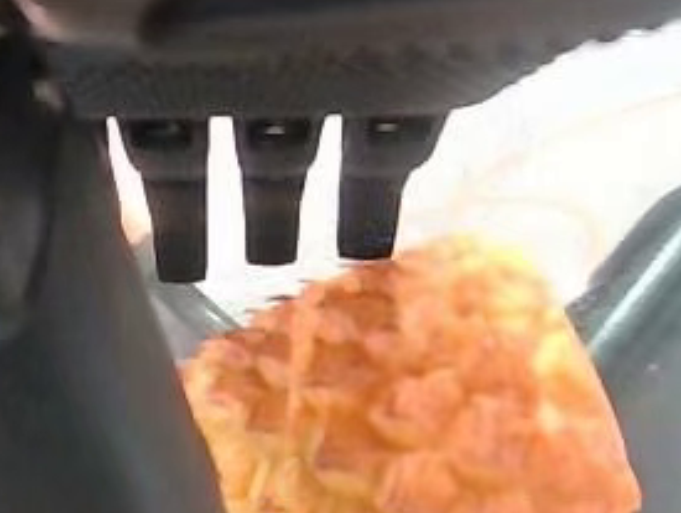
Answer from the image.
the surface at 659,122 ↔ the surface at 437,405 distance - 0.238 metres.
the surface at 300,83 ↔ the surface at 585,154 distance - 0.286 metres.
the surface at 439,477 ↔ the surface at 372,65 distance - 0.081 metres.
the surface at 585,154 range from camera - 0.333 metres.
the surface at 437,405 range from camera - 0.130 metres.
the surface at 372,65 camera range - 0.065 metres.
